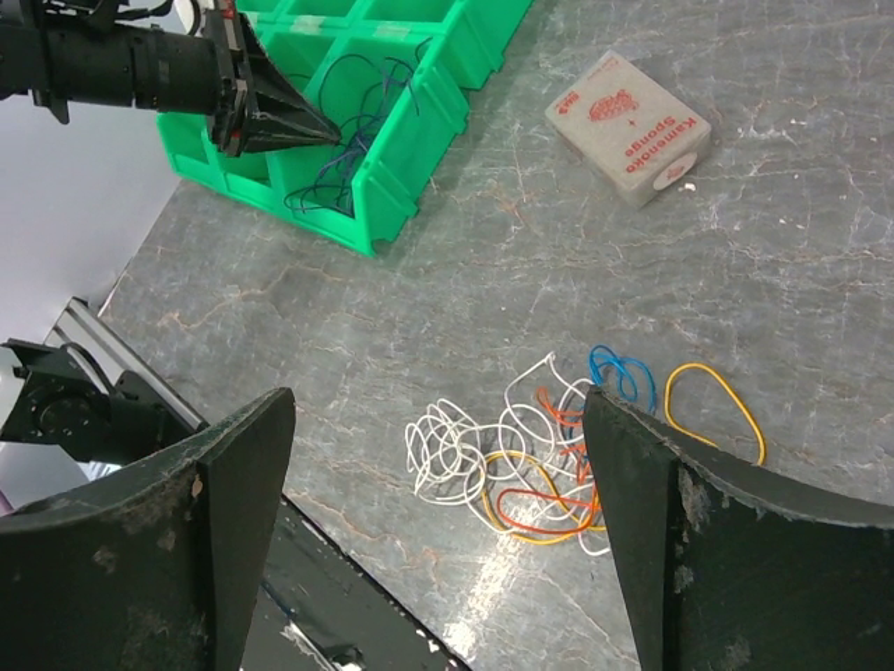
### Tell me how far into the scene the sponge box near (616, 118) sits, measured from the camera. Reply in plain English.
It's roughly 15.4 inches from the lens.

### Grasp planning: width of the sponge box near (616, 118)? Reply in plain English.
Looks like 2.8 inches.

